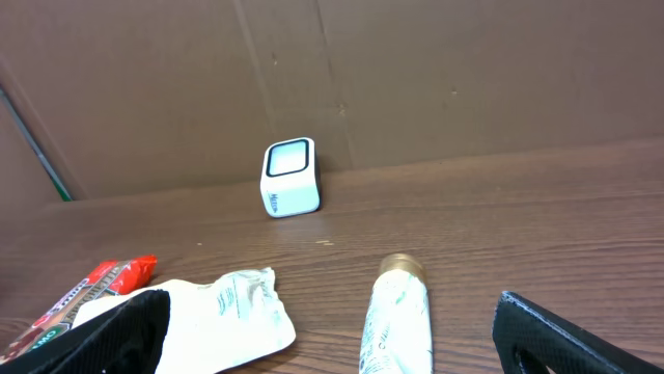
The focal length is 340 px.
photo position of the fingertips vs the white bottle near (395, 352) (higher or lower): higher
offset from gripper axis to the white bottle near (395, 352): right: 0.047 metres and down: 0.134 metres
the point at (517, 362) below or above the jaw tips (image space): below
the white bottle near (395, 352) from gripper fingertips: 0.171 metres
